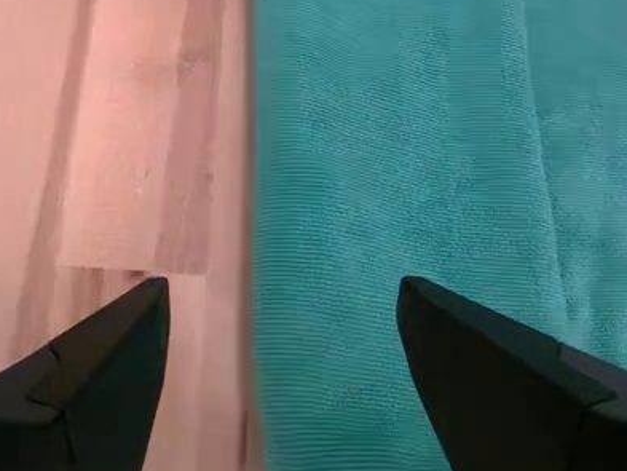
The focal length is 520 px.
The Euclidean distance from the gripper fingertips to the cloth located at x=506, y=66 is 6 in.
